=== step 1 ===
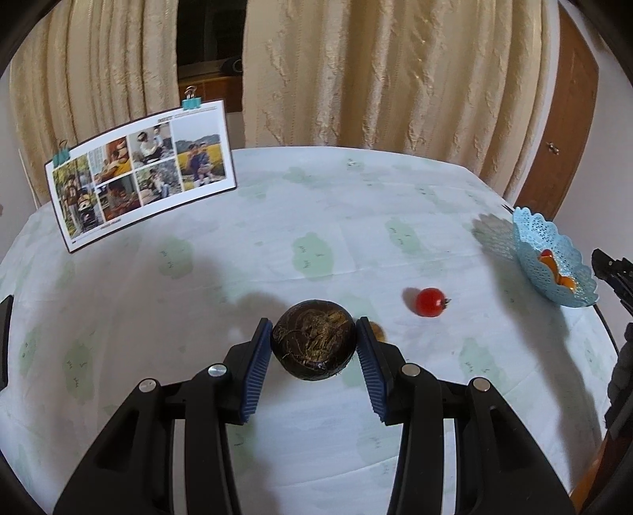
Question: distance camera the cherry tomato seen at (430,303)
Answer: Roughly 20.1 cm

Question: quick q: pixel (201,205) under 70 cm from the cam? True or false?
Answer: True

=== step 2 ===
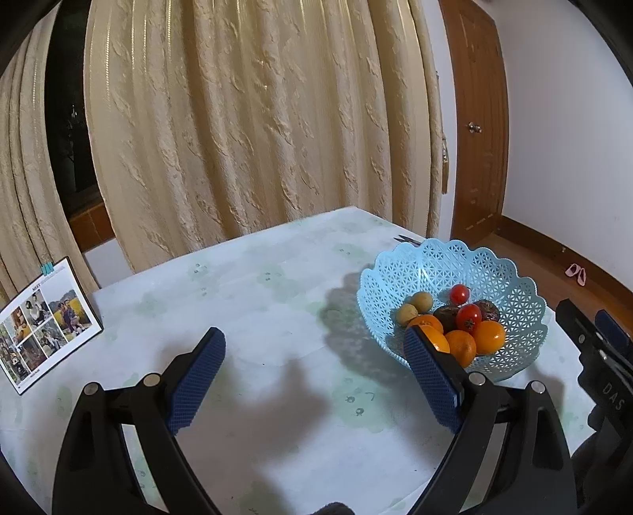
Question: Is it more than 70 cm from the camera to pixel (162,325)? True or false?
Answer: False

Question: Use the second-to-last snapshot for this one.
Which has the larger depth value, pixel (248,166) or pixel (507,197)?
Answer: Pixel (507,197)

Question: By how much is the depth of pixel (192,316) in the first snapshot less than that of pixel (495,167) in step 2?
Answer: 125.1 cm

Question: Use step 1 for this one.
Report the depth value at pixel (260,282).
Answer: Roughly 22.7 cm

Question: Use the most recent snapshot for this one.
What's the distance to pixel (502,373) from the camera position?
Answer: Roughly 14.2 cm

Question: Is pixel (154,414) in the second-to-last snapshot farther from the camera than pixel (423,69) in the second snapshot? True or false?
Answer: False

